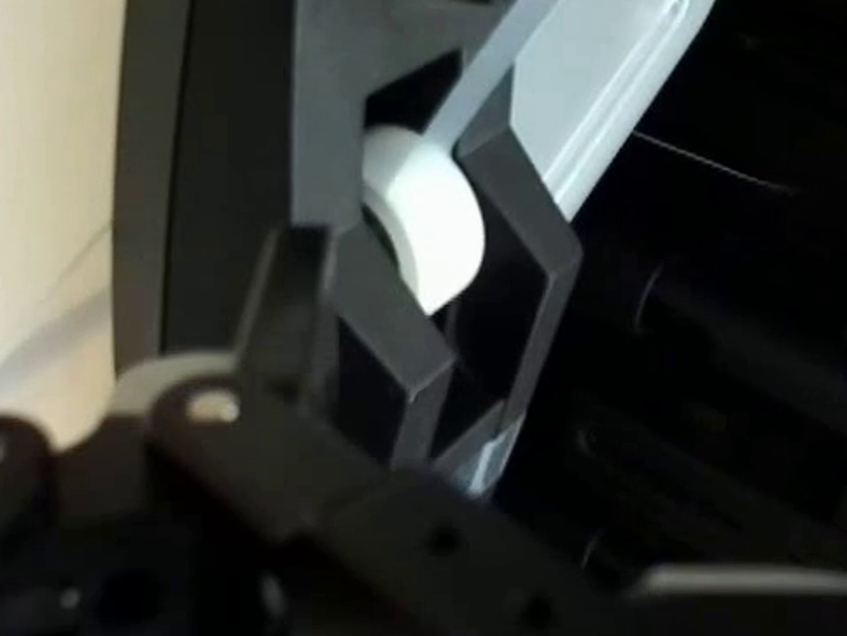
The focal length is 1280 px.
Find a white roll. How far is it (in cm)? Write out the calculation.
Position in the image: (417, 193)
Endpoints: (381, 127), (465, 287)
Apparent size = sqrt((465 - 381)**2 + (287 - 127)**2) = 181 px
Actual size ~ 3.4 cm
Distance from the camera = focal length * actual size / apparent size = 1280 * 3.4 / 181 = 24.0 cm
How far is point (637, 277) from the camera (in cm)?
83.4
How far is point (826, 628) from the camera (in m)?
0.091
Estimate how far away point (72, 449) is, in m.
0.114
